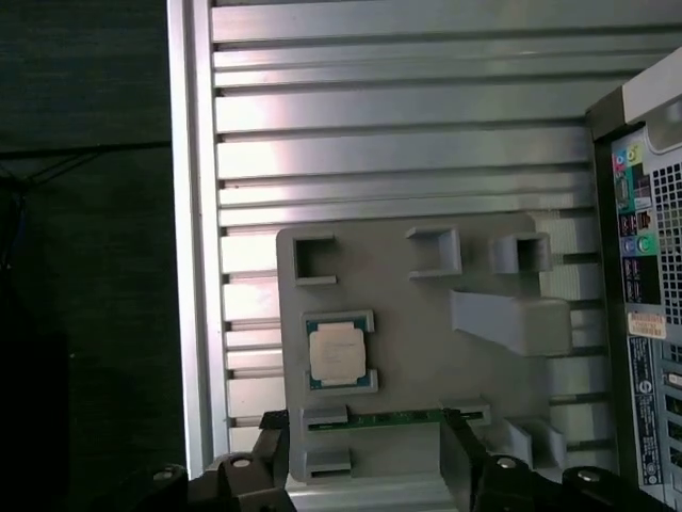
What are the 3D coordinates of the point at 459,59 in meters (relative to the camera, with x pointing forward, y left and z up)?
(0.366, -0.105, 0.175)

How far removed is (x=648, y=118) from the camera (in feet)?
0.990

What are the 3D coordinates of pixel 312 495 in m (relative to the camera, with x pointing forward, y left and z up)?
(0.347, 0.022, -0.194)

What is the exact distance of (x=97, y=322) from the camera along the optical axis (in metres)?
1.184

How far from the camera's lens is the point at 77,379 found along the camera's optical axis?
117.2 cm

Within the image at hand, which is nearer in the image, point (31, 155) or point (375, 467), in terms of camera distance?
point (375, 467)

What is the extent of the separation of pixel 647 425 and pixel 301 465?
283 mm

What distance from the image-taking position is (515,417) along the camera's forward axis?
349 millimetres

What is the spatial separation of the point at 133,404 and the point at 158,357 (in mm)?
146

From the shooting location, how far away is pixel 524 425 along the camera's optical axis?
0.343 m

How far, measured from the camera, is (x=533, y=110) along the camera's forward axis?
0.365 m

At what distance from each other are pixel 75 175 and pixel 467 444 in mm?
1380

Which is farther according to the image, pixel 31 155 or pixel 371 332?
pixel 31 155

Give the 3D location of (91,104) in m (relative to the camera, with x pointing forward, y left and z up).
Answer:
(1.224, 0.725, 0.457)

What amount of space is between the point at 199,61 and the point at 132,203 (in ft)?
3.178

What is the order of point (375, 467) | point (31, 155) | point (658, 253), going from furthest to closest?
point (31, 155)
point (375, 467)
point (658, 253)

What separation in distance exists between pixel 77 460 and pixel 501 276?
1302 millimetres

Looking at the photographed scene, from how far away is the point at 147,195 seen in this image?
1.208 meters

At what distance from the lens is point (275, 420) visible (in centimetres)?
14.4

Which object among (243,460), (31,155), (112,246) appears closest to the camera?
(243,460)

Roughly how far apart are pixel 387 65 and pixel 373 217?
13.3 cm

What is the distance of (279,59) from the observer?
36.4cm

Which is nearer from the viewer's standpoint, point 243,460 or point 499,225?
point 243,460
